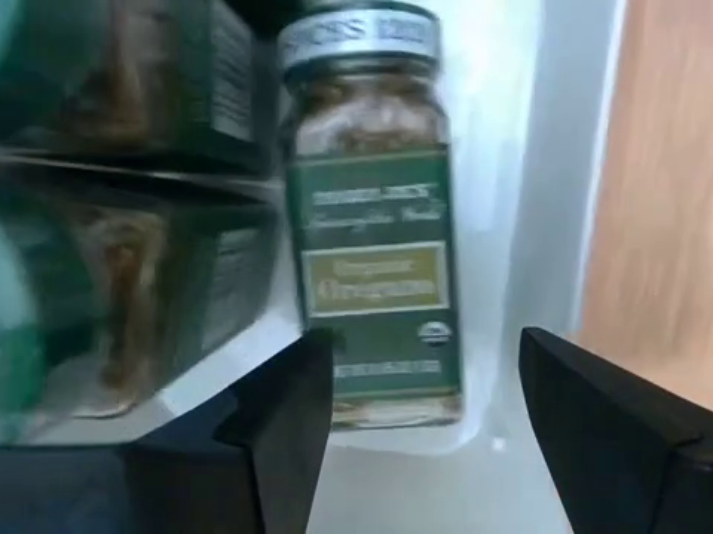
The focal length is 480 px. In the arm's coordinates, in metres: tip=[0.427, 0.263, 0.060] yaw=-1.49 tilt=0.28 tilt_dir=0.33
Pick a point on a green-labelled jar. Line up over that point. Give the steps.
Green-labelled jar: at (373, 252)
Spot straight below the gripper: (427, 345)
Gap right in the image ≈ -0.013 m
Gap up in the image ≈ 0.023 m
Image right, in the arm's axes = (cos(yaw), sin(yaw)) = (cos(-1.49), sin(-1.49)) = (0.081, -0.997)
Image up, in the arm's axes = (-sin(yaw), cos(yaw)) = (0.997, 0.081)
Move = gap right × image right + gap up × image up = -0.013 × (0.081, -0.997) + 0.023 × (0.997, 0.081) = (0.022, 0.015) m
New position = tip + move = (0.427, 0.263) + (0.022, 0.015) = (0.449, 0.278) m
Length of the move = √(0.022² + 0.015²) = 0.027 m
Lined up to begin with (within 0.02 m)? 0.027 ≥ 0.02, so no
